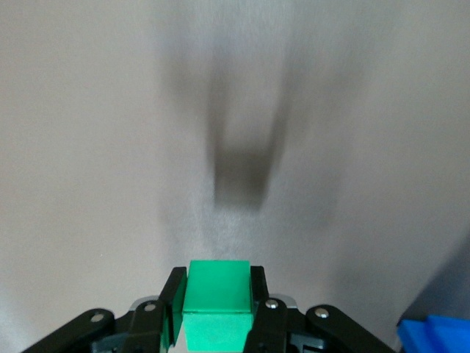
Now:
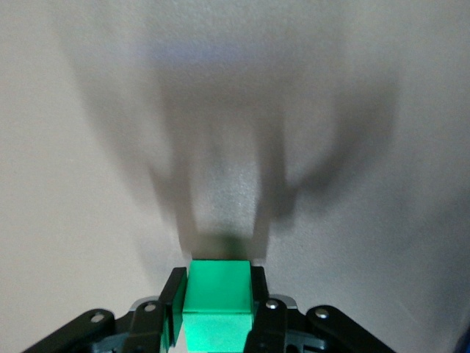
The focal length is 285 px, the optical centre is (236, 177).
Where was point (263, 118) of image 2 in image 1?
hidden
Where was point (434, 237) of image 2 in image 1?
out of view
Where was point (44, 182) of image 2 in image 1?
hidden
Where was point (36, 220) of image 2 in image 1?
hidden
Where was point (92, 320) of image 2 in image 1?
on the gripper
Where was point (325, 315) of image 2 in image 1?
on the gripper
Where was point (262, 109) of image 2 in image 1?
hidden
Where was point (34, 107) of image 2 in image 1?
hidden
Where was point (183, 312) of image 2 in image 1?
on the gripper
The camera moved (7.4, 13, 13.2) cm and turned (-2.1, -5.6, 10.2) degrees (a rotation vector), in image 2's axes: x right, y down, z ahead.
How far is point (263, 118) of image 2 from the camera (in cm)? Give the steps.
Match in image 1: hidden, so can't triangulate
Estimated depth ≈ 13.0 cm
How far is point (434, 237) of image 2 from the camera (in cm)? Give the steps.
Match in image 1: out of view, so can't triangulate
Estimated depth ≈ 15.4 cm
